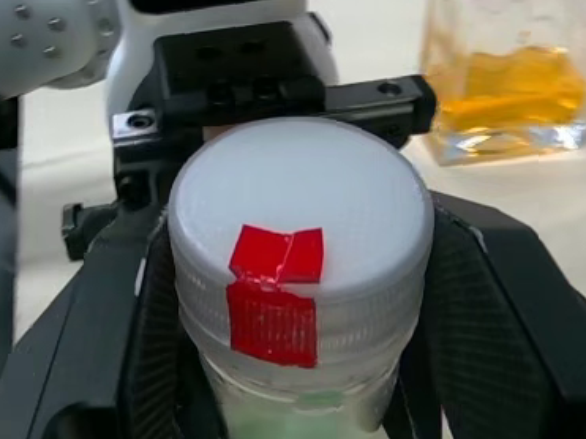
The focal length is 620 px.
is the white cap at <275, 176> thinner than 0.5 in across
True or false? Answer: false
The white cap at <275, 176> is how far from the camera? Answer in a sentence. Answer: The z-distance from the camera to the white cap at <275, 176> is 87 mm.
